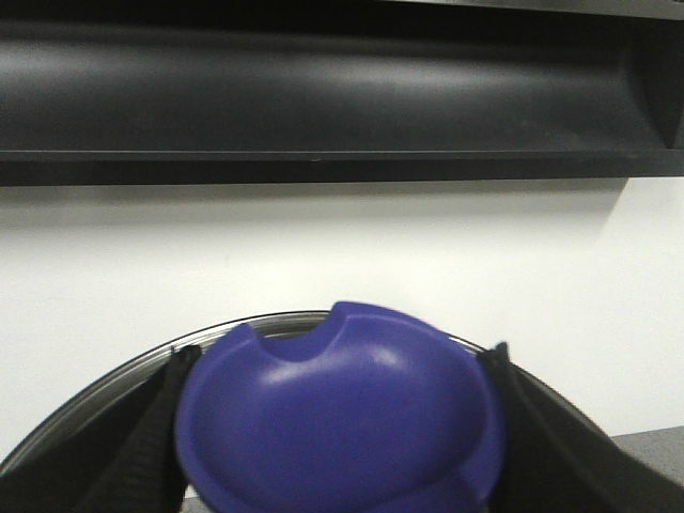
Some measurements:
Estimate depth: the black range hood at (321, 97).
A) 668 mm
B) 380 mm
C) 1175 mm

B

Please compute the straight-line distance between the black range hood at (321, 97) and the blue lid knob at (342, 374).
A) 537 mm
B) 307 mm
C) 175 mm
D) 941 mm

B

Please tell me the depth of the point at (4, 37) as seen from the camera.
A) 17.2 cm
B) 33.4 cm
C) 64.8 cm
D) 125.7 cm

B

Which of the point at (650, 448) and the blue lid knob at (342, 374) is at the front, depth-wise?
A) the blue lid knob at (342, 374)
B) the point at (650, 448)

A

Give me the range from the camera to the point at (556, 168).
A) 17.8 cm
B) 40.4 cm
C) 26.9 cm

B

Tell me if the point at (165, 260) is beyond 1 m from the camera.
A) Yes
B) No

B

